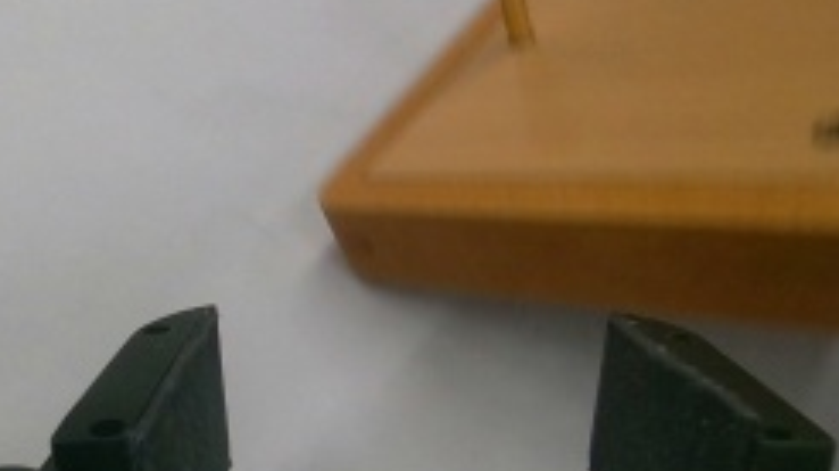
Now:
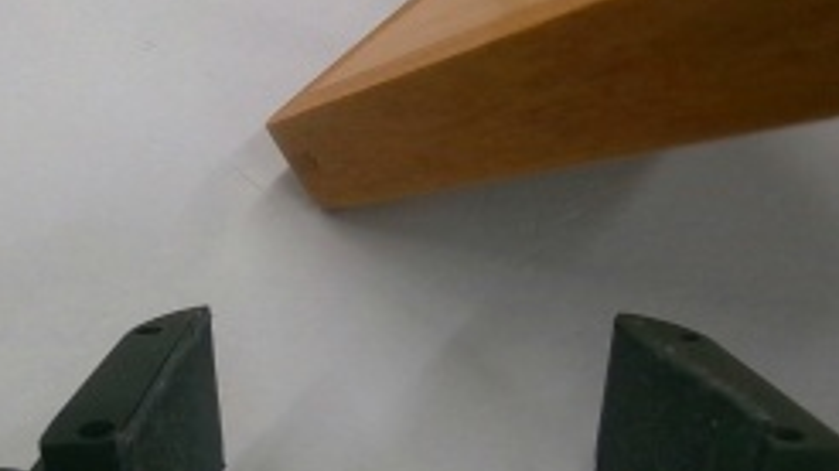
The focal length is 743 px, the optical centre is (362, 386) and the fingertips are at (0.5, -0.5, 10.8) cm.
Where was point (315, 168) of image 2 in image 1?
[367, 249]
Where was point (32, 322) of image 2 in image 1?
[52, 352]
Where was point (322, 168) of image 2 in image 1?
[375, 250]
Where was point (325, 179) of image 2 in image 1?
[375, 257]
